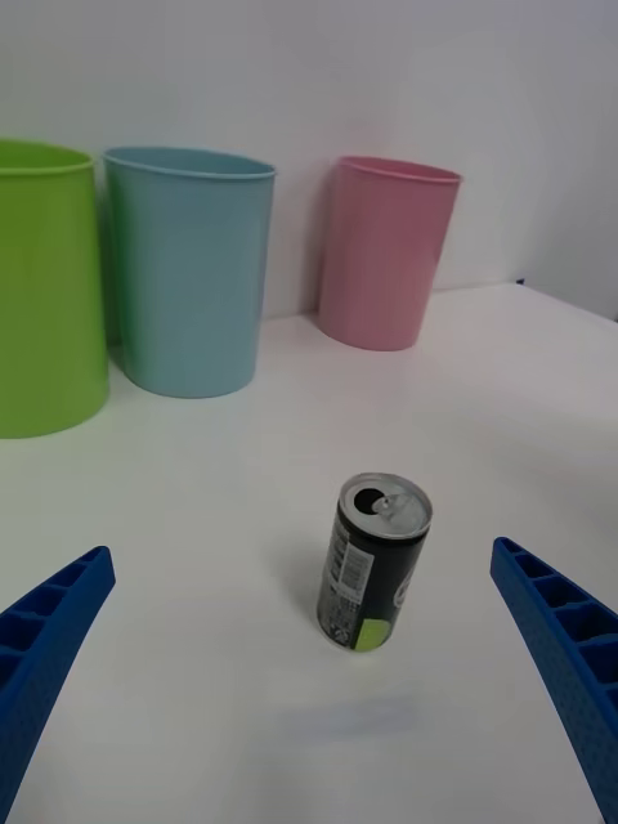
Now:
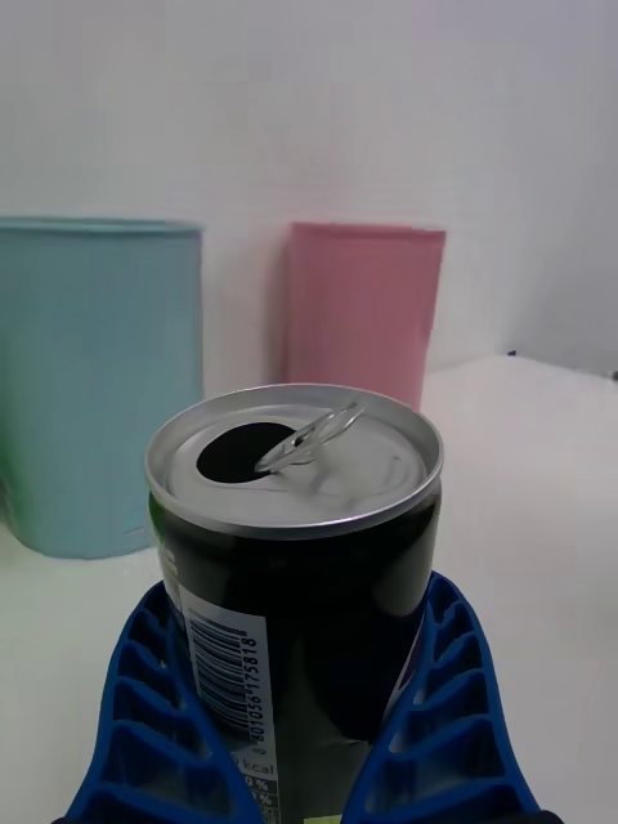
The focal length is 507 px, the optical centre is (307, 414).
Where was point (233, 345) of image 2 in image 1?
[281, 257]
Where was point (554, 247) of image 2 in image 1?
[572, 188]
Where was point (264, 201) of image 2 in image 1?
[317, 139]
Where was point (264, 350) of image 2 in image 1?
[305, 263]
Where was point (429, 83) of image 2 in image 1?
[470, 32]
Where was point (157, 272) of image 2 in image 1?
[245, 207]
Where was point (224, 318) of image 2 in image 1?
[276, 235]
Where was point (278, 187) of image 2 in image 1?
[329, 127]
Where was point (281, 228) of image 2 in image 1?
[328, 162]
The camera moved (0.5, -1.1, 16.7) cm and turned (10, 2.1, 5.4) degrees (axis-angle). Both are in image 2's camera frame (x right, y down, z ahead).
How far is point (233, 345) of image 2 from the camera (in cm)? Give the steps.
In image 1: (281, 257)
Lens distortion: small
With the camera's turn undone = (281, 257) rotated by (-10, -2.1, -5.4) degrees = (254, 353)
Disparity in x = 254 - 233 = 21 px
Pixels from centre = 254 - 307 = -53 px
Depth = (focal length * move right - pixels from centre * move ahead) / disparity = (507 * 0.5 - (-53) * 16.7) / 21 = (253.5 - (-885.1)) / 21 = 1138.6 / 21 = 54.2 cm
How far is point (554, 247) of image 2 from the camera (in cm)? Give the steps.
In image 1: (572, 188)
Lens distortion: small
With the camera's turn undone = (572, 188) rotated by (-10, -2.1, -5.4) degrees = (517, 269)
Disparity in x = 517 - 554 = -37 px
Pixels from centre = 517 - 307 = 210 px
Depth = (focal length * move right - pixels from centre * move ahead) / disparity = (507 * 0.5 - 210 * 16.7) / (-37) = (253.5 - 3507) / (-37) = -3253.5 / (-37) = 87.9 cm
